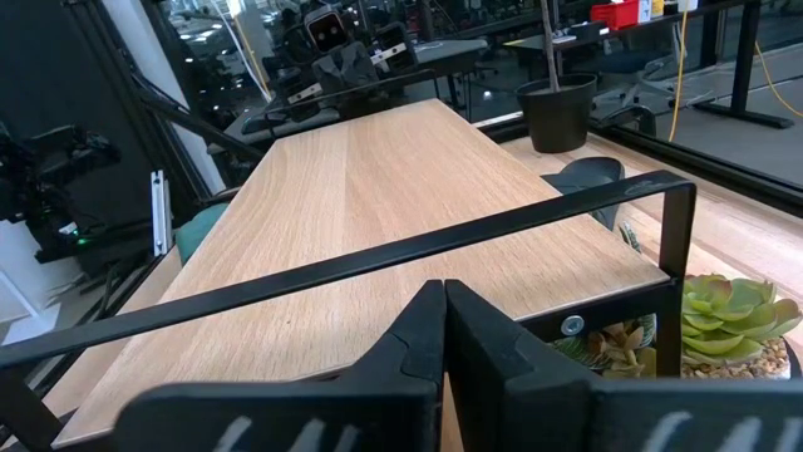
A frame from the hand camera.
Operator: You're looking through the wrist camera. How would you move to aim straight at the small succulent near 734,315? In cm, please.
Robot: Right 14.4 cm, down 5.1 cm
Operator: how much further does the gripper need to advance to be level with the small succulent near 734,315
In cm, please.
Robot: 6.9 cm
